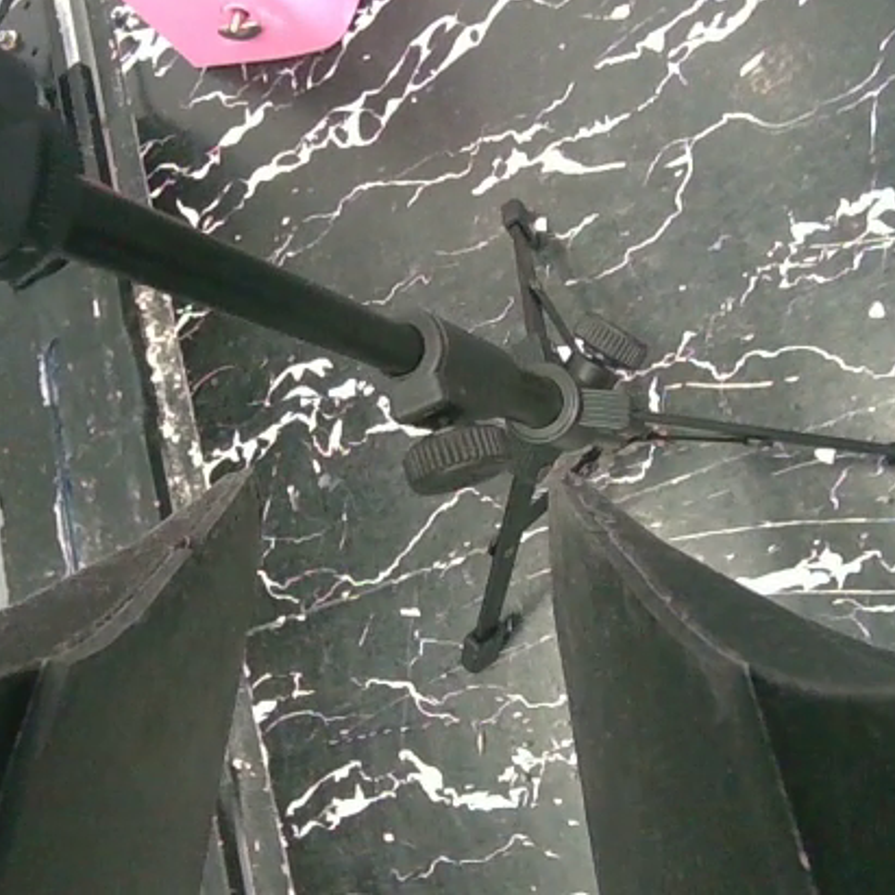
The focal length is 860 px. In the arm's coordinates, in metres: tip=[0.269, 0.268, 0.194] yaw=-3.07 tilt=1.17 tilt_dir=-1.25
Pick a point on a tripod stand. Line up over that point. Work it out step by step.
Tripod stand: at (460, 447)
Spot straight below the gripper: (656, 541)
Gap right in the picture ≈ -0.009 m
Gap up in the picture ≈ 0.015 m
Picture right, in the arm's axes = (cos(yaw), sin(yaw)) = (cos(-3.07), sin(-3.07)) = (-0.997, -0.072)
Picture up, in the arm's axes = (-sin(yaw), cos(yaw)) = (0.072, -0.997)
Move = gap right × picture right + gap up × picture up = -0.009 × (-0.997, -0.072) + 0.015 × (0.072, -0.997) = (0.010, -0.014) m
Target = tip + move = (0.269, 0.268) + (0.010, -0.014) = (0.279, 0.254) m
Distance to move = √(0.010² + (-0.014)²) = 0.017 m
Lined up to begin with (within 0.02 m)? 0.017 < 0.02, so yes
